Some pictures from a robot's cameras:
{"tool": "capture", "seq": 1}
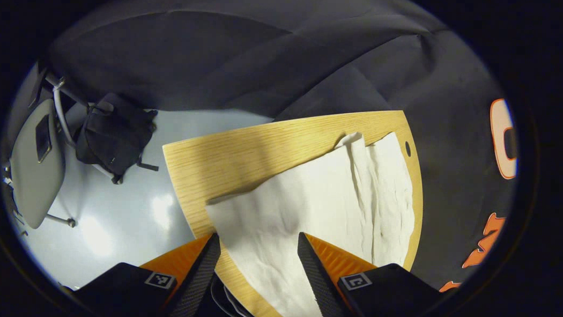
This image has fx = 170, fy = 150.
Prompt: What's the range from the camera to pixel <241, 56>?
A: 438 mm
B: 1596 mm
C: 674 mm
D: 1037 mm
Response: A

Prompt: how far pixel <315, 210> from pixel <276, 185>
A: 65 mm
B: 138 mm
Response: A

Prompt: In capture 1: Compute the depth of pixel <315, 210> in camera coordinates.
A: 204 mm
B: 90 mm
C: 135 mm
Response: A

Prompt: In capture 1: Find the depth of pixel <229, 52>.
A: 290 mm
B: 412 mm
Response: B

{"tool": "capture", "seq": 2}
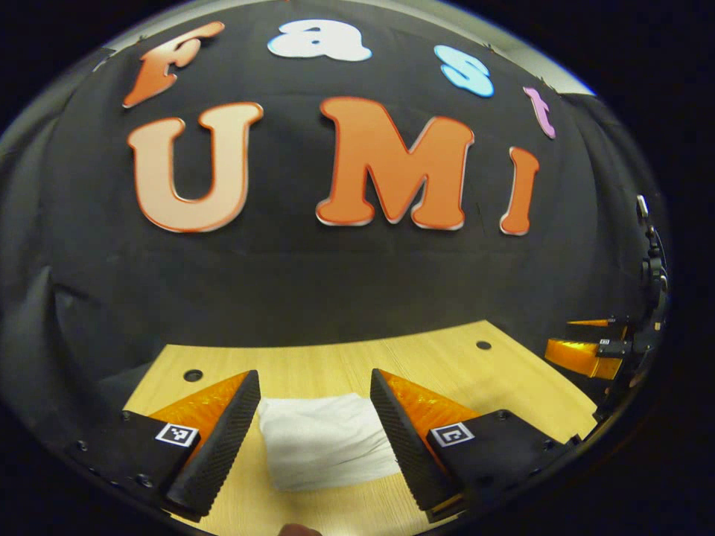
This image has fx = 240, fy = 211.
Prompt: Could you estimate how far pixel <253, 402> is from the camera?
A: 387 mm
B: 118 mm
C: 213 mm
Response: B

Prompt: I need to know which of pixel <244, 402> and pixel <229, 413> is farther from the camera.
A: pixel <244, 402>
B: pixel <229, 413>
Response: A

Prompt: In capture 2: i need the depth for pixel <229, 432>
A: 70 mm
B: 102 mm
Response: A

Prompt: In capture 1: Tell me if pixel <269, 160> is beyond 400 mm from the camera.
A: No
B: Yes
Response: A

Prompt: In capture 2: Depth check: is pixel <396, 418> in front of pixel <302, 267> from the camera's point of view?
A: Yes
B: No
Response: A

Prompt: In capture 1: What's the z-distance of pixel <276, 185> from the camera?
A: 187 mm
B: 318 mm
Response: A

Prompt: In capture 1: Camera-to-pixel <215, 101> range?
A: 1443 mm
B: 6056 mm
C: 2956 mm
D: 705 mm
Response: D

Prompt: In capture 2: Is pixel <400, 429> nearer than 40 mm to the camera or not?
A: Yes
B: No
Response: B

